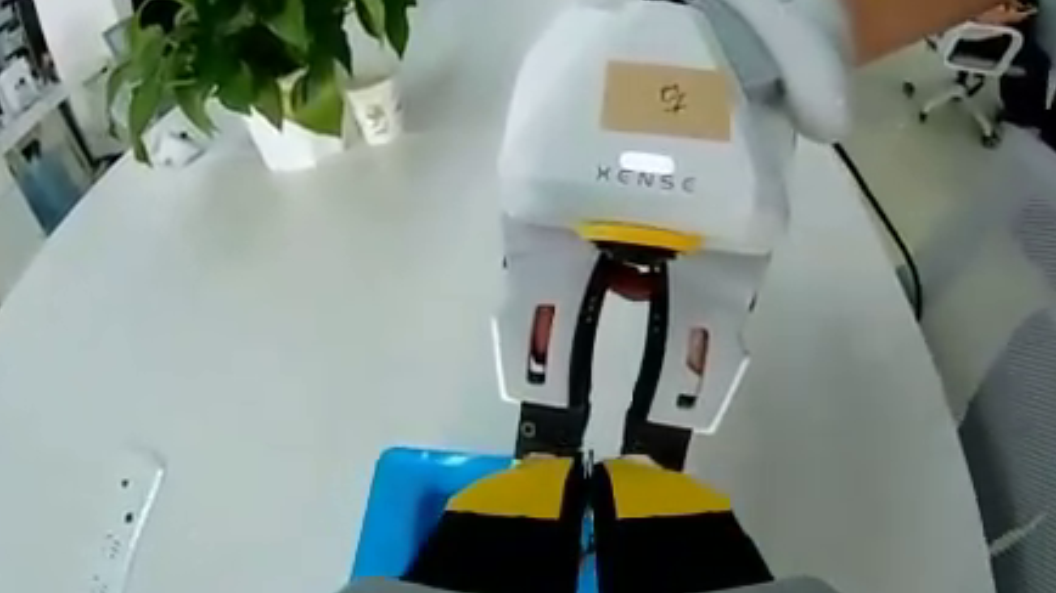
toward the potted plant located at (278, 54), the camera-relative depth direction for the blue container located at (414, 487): farther
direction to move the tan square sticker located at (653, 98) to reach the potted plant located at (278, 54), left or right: left
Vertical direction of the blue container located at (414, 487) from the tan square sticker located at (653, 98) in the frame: down
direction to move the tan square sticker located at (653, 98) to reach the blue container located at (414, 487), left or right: left
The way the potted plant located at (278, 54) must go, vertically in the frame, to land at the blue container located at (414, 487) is down.
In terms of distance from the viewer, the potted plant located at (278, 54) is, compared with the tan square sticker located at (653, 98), farther.
